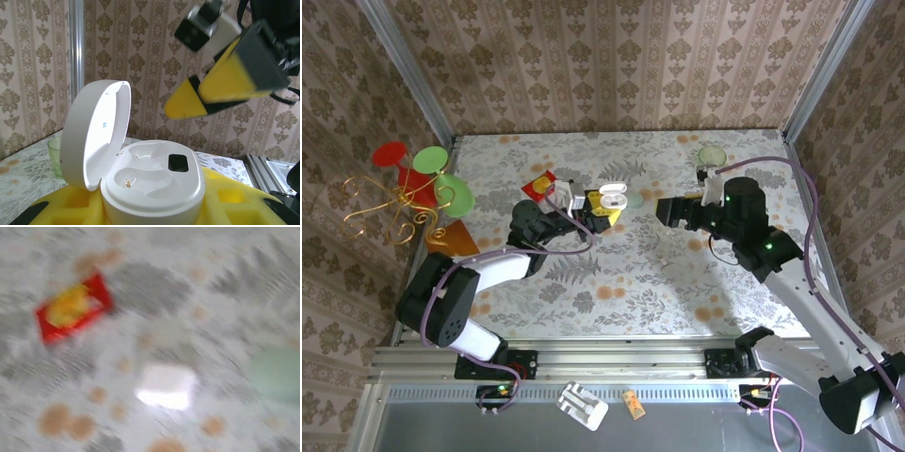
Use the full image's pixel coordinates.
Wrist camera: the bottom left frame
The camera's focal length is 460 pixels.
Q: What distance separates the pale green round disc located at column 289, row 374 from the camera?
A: about 36 centimetres
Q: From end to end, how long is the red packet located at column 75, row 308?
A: about 10 centimetres
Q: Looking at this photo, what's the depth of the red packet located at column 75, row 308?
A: about 56 centimetres
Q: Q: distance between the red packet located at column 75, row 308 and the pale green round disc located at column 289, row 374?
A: about 28 centimetres
